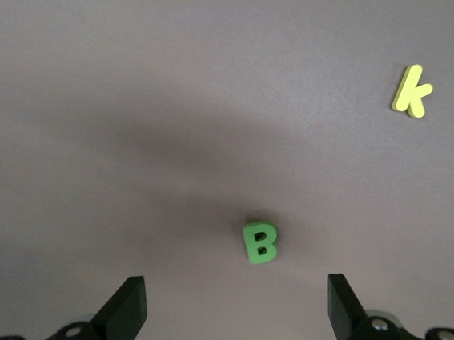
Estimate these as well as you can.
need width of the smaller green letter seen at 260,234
About 2.2 cm

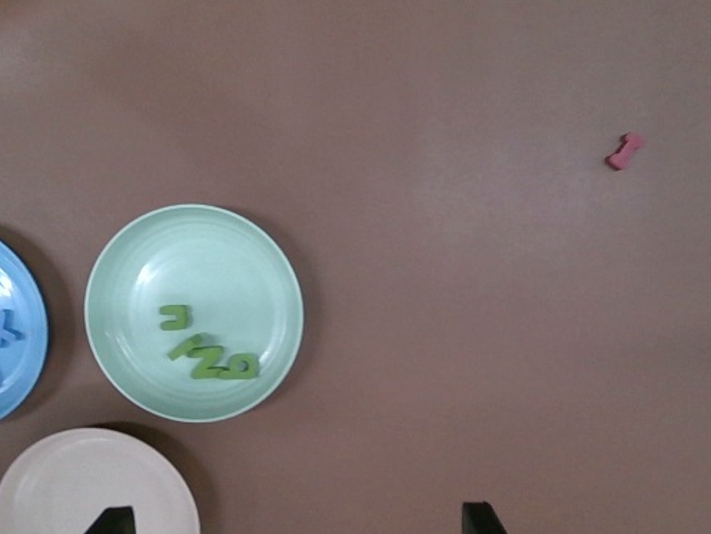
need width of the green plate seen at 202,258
About 19.8 cm

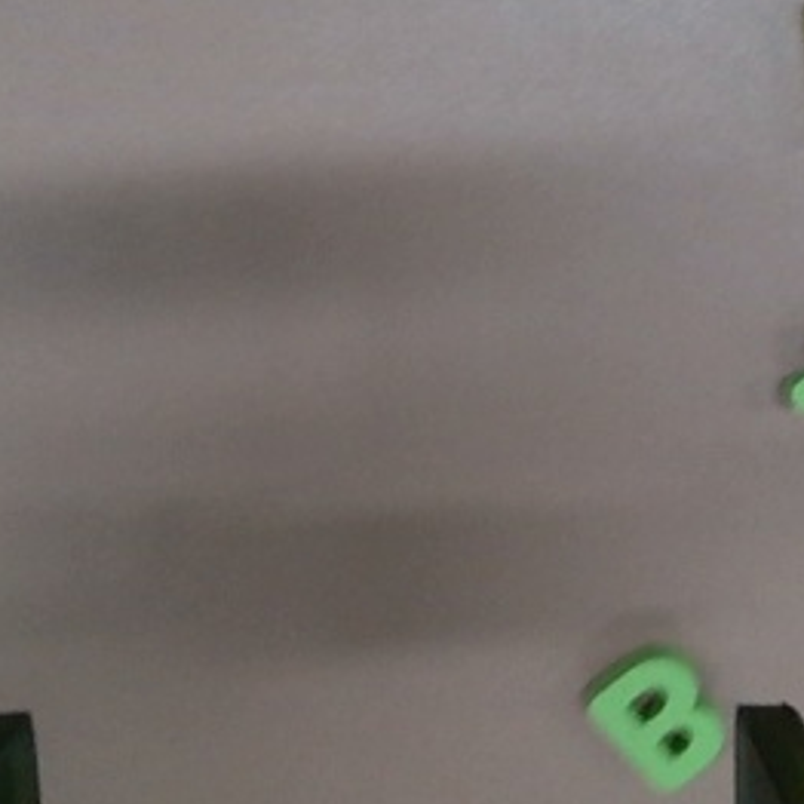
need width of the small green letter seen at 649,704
About 3.3 cm

